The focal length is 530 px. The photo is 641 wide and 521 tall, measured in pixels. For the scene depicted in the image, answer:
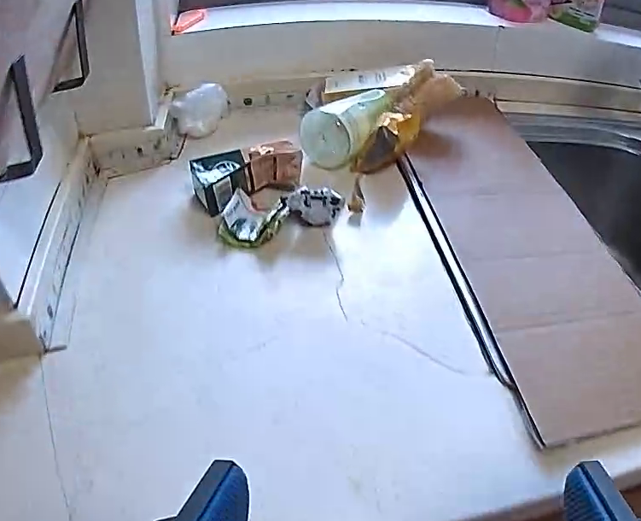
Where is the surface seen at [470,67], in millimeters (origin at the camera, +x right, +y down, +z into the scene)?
(202, -279, 692)

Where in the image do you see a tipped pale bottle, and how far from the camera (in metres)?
[340, 137], 0.531 metres

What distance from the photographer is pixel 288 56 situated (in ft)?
2.13

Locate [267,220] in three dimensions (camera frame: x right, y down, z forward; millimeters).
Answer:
(-46, -35, 461)

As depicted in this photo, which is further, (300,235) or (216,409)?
(300,235)

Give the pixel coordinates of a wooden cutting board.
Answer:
(10, 3)

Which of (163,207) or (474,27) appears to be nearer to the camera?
(163,207)

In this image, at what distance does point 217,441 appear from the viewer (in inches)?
12.98

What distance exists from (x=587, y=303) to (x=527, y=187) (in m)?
0.17

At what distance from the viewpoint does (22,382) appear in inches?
14.36

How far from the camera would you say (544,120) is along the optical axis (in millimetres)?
694

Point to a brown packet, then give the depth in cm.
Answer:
(273, 165), 51.4 cm

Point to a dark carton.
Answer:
(213, 178)

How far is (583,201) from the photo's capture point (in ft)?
2.40

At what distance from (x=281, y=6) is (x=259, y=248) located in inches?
15.58

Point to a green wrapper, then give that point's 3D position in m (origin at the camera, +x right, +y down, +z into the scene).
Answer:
(251,225), at (-0.064, -0.033, 0.484)

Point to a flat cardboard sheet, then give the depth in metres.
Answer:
(539, 260), 0.445 metres

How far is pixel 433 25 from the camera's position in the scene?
64.7 centimetres

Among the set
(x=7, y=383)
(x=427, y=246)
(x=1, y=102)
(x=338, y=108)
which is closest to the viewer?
(x=1, y=102)

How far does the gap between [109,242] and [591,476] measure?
18.57 inches

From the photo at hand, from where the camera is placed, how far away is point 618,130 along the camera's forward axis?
696 millimetres

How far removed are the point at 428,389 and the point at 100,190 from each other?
0.41 m

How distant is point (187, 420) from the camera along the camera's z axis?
1.123 feet
